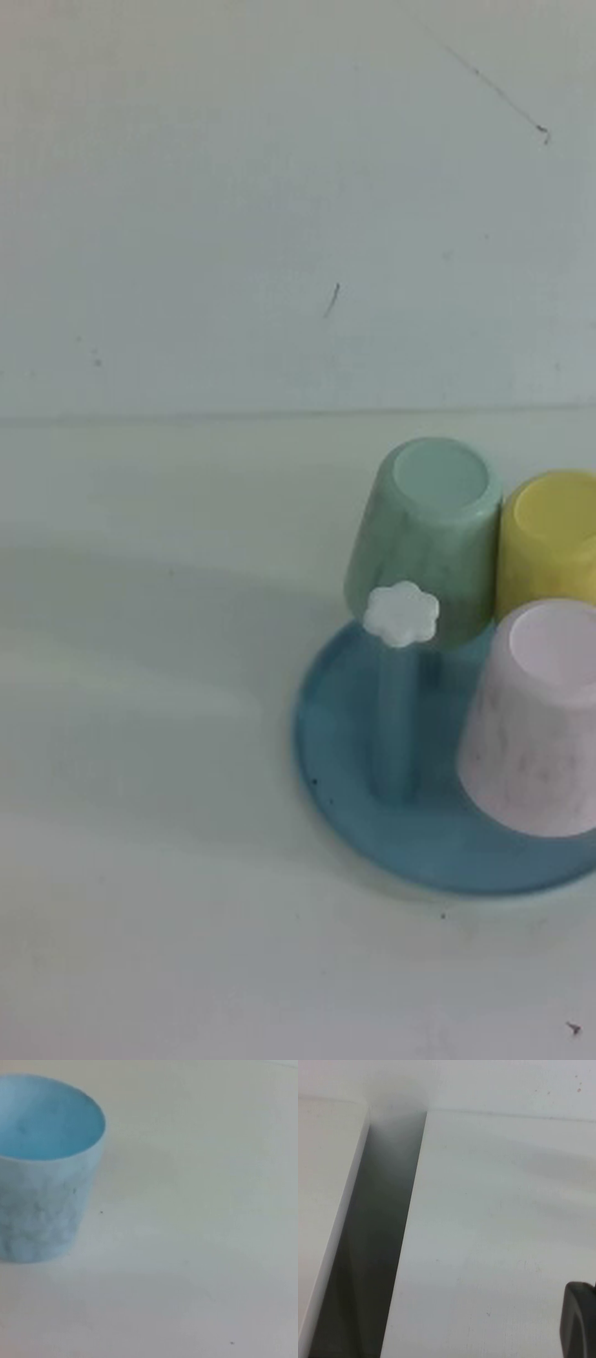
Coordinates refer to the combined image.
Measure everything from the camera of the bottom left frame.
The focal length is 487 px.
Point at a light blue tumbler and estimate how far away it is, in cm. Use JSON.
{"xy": [27, 1167], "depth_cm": 22.1}
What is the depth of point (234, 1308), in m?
0.291
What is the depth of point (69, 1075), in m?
0.447
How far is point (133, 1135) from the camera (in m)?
0.401
